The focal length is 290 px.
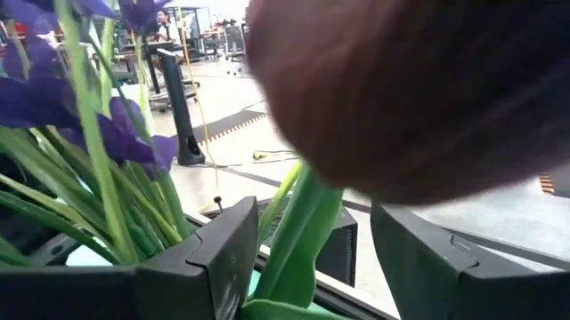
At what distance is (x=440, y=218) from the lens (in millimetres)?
1740

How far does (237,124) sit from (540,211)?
9.075 ft

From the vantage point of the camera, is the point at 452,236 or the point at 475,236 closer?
the point at 452,236

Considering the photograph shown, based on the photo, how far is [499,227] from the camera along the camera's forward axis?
1631 mm

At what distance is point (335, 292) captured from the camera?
31.9 centimetres

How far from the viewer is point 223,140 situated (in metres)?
2.949

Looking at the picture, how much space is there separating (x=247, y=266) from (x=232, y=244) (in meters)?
0.019

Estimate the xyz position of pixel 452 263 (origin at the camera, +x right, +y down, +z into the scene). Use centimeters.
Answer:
(3.5, 2.2, 6.1)

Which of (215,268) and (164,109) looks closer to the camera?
(215,268)

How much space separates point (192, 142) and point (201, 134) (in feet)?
1.800

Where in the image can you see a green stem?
(298,240)

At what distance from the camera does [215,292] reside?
63 mm

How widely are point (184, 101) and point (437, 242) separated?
8.417 feet

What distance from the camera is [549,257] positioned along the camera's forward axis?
1415 millimetres

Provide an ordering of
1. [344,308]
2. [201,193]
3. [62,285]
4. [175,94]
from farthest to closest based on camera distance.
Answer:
[175,94]
[201,193]
[344,308]
[62,285]

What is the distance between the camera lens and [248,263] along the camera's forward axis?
90 millimetres

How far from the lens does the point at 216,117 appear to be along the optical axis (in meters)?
3.383

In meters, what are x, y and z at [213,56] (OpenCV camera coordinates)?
(-1.237, -1.732, 4.697)
